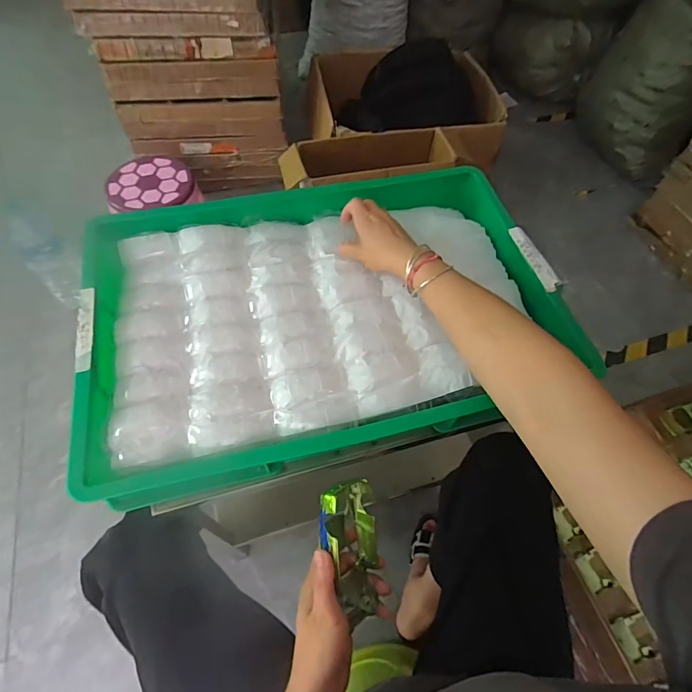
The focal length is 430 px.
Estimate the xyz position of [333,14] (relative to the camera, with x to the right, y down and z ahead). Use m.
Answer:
(-0.045, -1.209, 1.551)

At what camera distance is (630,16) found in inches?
58.07

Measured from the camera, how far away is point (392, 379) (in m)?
0.456

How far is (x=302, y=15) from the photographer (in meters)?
1.871

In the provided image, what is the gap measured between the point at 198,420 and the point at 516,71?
2.041m

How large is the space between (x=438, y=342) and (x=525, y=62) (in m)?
1.845

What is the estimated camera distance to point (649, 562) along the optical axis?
242mm

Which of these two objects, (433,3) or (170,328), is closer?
(170,328)

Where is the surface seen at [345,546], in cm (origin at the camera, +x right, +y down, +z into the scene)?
(0.0, 20.1, 42.6)

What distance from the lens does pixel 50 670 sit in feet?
2.505

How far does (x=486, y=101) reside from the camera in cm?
124.9

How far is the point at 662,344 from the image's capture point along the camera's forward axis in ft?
3.715

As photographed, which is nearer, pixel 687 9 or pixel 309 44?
pixel 687 9

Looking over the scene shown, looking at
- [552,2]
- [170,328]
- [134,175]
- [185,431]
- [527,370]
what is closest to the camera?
[527,370]

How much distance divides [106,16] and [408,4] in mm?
1131

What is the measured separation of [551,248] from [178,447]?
4.335 ft

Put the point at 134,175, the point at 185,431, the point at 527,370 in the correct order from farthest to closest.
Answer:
the point at 134,175 → the point at 185,431 → the point at 527,370

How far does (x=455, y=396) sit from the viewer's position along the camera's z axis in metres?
0.492

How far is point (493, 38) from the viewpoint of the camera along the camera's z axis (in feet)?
5.811

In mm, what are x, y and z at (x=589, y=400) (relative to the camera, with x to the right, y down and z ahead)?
(180, 40, 314)

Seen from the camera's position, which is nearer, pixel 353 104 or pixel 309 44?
pixel 353 104

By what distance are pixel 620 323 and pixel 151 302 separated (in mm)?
1217

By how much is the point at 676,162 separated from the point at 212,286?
1.437 m
